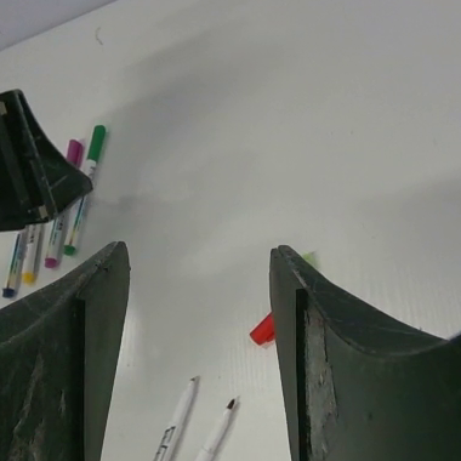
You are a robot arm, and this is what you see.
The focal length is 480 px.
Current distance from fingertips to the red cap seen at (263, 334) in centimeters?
about 19.6 cm
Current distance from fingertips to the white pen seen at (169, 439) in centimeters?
about 23.2 cm
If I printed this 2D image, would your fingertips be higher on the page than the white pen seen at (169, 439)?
yes
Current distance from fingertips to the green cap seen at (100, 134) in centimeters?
about 37.4 cm
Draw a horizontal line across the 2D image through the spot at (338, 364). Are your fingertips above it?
yes
